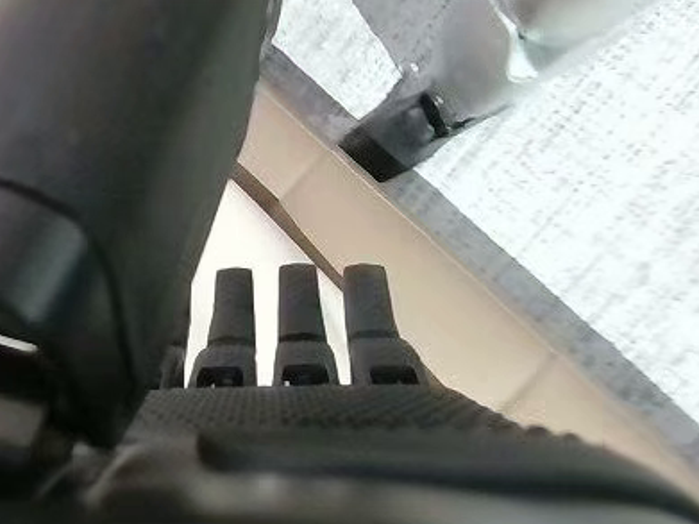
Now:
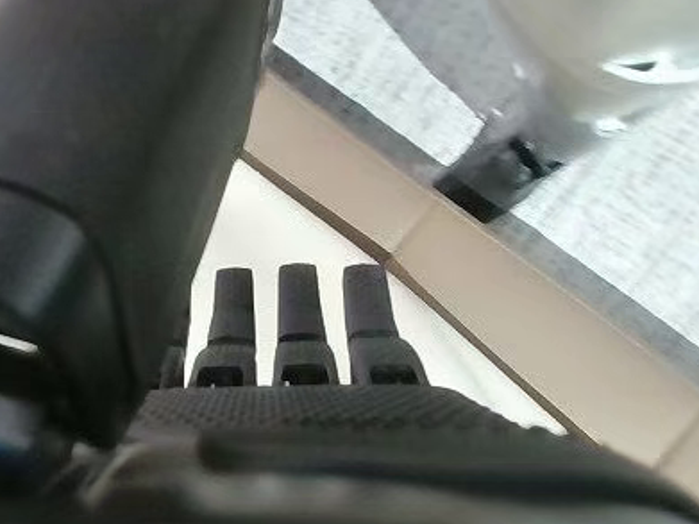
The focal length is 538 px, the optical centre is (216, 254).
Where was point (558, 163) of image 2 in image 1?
[461, 124]
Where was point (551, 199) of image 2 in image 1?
[454, 160]
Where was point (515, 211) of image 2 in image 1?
[419, 170]
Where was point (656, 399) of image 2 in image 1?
[516, 355]
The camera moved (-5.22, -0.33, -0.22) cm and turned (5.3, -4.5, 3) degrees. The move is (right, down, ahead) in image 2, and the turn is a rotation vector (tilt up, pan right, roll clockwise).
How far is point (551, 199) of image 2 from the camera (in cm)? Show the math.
Same point in image 1: (454, 160)
Lens distortion: small
With the camera's turn undone = (454, 160) rotated by (-5.3, 4.5, -3) degrees = (499, 194)
Shift in x = 499 - 551 = -52 px
Pixels from centre = 499 - 216 = 283 px
Depth = (focal length · move right - pixels from centre · move ahead) / shift = (538 · (-5.22) - 283 · (-0.22)) / (-52) = (-2808.36 - (-62.26)) / (-52) = -2746.1 / (-52) = 52.8 cm
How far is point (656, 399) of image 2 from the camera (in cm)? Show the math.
Same point in image 1: (516, 355)
Lens distortion: small
With the camera's turn undone = (516, 355) rotated by (-5.3, 4.5, -3) degrees = (588, 396)
Shift in x = 588 - 656 = -68 px
Pixels from centre = 588 - 216 = 372 px
Depth = (focal length · move right - pixels from centre · move ahead) / shift = (538 · (-5.22) - 372 · (-0.22)) / (-68) = (-2808.36 - (-81.84)) / (-68) = -2726.52 / (-68) = 40.1 cm
